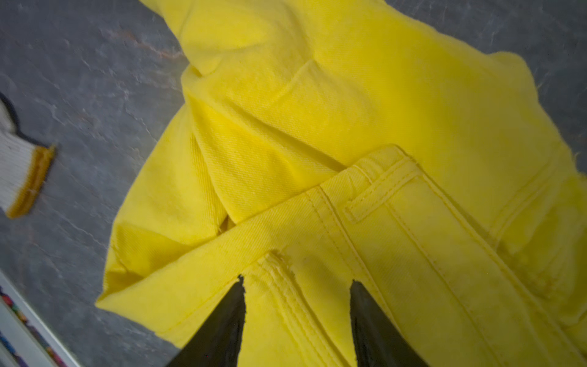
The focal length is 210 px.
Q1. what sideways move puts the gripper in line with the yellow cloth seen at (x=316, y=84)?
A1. 1.4 centimeters to the right.

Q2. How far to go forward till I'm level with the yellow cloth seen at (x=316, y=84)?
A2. Approx. 8.8 centimeters.

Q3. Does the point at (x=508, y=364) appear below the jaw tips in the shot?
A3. Yes.

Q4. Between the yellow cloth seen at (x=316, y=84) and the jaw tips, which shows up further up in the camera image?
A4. The yellow cloth seen at (x=316, y=84).

